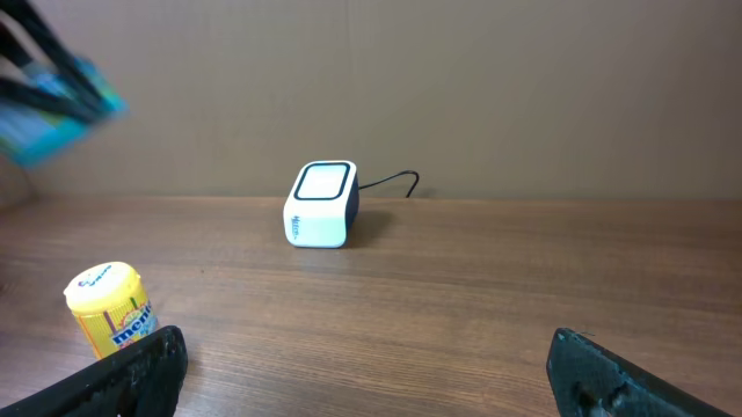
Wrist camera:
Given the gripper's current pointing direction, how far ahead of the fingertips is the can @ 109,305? ~181 mm
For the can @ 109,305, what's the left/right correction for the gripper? 222 mm left
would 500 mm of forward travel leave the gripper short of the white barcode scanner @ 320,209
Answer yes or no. No
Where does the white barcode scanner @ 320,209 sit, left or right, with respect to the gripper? Left
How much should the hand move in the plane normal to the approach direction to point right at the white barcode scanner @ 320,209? 65 mm left; 140 mm down
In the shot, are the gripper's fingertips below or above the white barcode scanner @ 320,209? Below
